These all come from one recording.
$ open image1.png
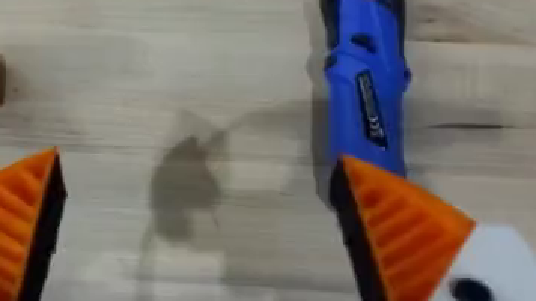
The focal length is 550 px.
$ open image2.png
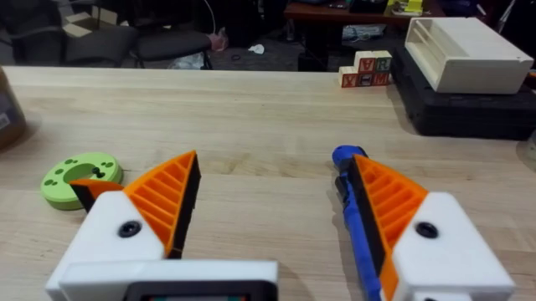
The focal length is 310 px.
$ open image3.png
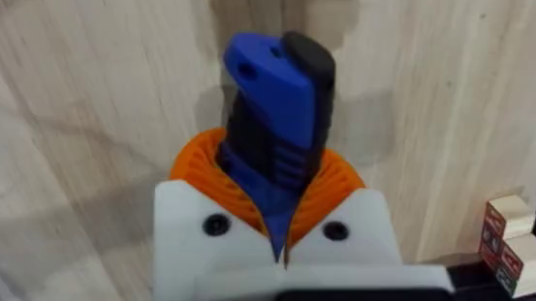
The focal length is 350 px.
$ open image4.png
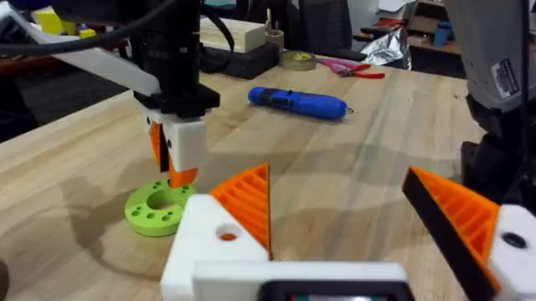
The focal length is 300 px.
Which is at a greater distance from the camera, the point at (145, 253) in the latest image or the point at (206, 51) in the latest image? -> point at (206, 51) in the latest image
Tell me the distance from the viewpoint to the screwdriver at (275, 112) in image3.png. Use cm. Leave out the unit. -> 14.9
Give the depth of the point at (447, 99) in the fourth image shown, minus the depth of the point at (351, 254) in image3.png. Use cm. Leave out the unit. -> 59.3
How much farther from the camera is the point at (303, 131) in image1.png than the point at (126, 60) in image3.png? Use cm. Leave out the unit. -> 16.3
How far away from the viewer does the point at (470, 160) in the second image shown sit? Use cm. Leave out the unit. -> 42.4
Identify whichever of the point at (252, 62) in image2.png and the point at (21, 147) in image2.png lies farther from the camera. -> point at (252, 62) in image2.png
